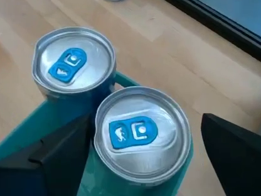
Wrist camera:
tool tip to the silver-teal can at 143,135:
0.7 cm
